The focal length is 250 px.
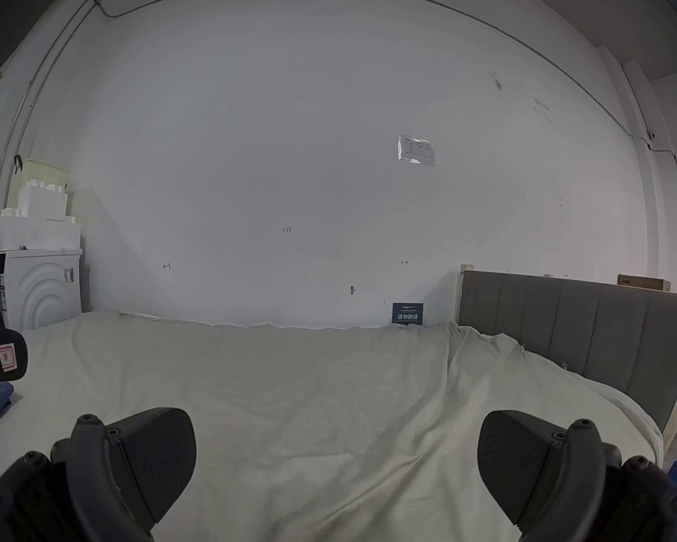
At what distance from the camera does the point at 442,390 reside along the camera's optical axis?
0.530 meters

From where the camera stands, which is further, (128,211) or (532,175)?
(532,175)

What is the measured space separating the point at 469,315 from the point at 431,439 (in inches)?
35.90

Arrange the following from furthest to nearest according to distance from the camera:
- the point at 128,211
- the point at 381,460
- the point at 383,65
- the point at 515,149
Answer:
the point at 515,149 > the point at 383,65 > the point at 128,211 > the point at 381,460

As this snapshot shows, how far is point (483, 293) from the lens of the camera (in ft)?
3.464

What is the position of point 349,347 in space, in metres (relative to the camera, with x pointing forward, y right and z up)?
(0.874, 0.039, -0.269)

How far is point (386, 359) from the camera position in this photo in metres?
0.756

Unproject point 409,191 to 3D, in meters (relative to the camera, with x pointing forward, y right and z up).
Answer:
(1.302, 0.380, 0.430)

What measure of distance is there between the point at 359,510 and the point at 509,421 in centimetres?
30.3

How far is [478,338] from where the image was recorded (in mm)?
924

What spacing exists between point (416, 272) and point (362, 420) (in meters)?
0.997

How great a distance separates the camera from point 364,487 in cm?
26.6

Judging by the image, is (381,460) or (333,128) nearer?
(381,460)

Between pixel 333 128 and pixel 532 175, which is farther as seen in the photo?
pixel 532 175

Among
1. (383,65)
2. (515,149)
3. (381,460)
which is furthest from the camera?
(515,149)

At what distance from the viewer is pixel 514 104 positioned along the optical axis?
140.2 cm

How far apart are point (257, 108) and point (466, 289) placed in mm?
1476

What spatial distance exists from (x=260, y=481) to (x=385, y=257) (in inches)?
45.16

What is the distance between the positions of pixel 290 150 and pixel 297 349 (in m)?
0.978

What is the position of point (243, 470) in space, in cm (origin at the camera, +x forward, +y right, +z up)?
(27.9, -14.2, -28.9)

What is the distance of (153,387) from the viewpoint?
0.444 m

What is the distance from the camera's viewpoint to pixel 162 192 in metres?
1.129

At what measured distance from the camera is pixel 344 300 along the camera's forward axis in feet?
4.164
